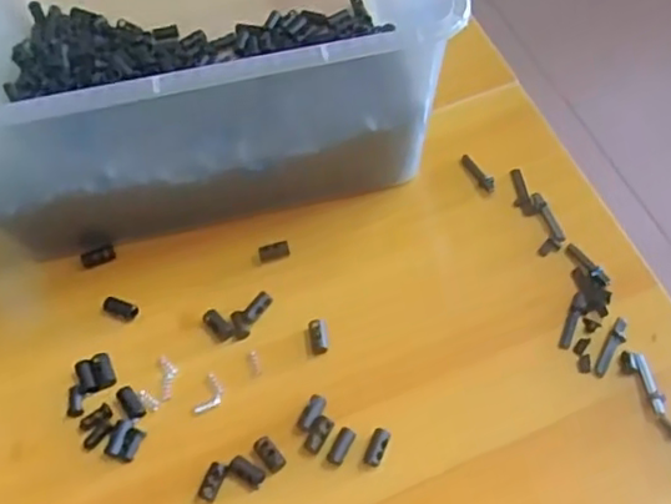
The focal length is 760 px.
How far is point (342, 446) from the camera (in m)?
0.384
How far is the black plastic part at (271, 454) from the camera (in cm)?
38.8
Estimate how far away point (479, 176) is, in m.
0.473
